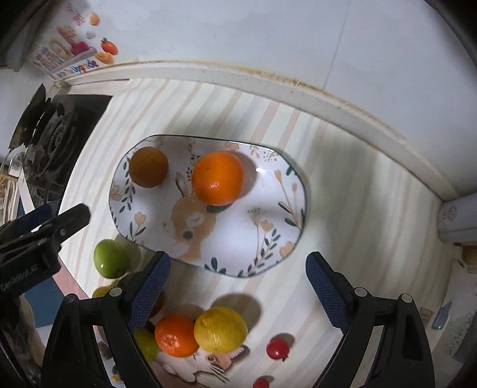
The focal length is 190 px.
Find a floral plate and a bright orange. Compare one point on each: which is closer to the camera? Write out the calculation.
Floral plate: at (242, 239), depth: about 21.2 cm
Bright orange: at (217, 174), depth: about 18.1 cm
Depths: 18.1 < 21.2
Closer: bright orange
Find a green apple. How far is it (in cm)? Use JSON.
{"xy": [111, 263], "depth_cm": 19.3}
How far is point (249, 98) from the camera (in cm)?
25.3
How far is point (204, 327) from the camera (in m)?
0.158
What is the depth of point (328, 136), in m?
0.227
